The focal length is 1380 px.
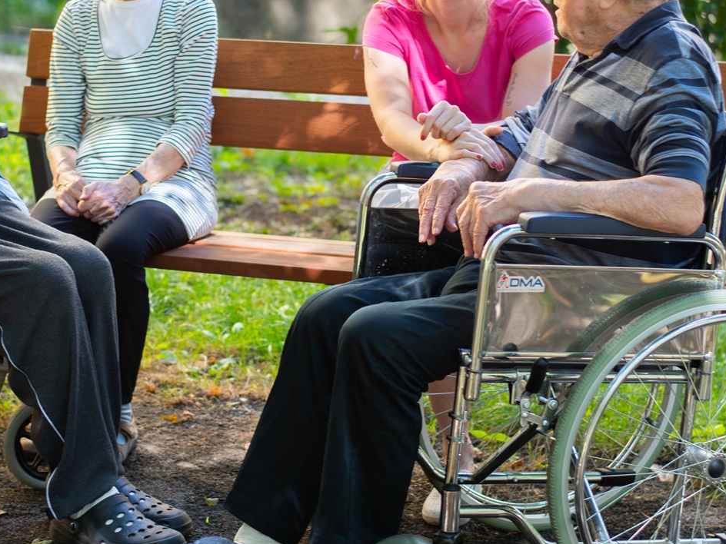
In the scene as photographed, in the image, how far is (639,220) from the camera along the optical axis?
262 cm

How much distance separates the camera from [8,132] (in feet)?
11.8

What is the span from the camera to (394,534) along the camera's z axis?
2726 mm

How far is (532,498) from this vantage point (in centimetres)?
360

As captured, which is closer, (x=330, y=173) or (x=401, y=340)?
(x=401, y=340)

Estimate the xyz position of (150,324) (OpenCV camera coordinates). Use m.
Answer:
(-0.72, 0.18, 4.60)

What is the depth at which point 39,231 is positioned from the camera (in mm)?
3263

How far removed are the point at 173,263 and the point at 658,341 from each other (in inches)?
56.4

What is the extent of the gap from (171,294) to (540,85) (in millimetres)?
1864

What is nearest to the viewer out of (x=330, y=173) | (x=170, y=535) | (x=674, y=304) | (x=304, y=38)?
(x=674, y=304)

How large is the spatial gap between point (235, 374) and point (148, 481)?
804 millimetres

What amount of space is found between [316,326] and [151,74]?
1184mm

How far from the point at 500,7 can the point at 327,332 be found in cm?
108

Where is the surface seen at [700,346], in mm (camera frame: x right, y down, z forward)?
(652, 145, 2734)

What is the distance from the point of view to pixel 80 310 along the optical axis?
3.01 m

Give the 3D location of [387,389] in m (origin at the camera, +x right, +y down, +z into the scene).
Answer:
(0.05, 0.23, 2.69)

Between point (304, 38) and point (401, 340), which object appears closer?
point (401, 340)

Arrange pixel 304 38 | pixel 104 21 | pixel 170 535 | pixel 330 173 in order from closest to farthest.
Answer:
pixel 170 535 < pixel 104 21 < pixel 330 173 < pixel 304 38

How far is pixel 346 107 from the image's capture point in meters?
3.94

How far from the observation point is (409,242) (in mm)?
3240

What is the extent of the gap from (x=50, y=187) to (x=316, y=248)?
2.77 ft

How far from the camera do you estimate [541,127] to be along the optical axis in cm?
295

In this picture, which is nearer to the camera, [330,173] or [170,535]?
[170,535]
